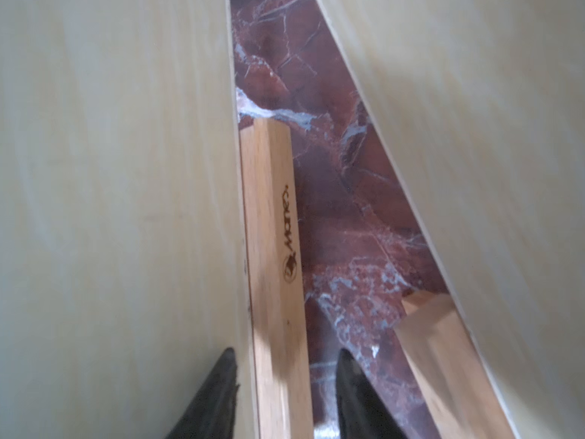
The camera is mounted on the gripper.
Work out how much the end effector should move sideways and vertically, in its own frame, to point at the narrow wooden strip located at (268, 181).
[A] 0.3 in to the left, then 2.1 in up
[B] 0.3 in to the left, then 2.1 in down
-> [A]
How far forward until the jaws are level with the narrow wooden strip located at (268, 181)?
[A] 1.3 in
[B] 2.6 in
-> [A]
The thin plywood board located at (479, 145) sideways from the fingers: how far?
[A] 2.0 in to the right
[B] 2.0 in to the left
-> [A]
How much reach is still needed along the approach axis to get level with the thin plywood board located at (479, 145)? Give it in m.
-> 0.007 m
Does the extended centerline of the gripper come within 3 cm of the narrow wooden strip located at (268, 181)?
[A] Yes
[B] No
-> [B]
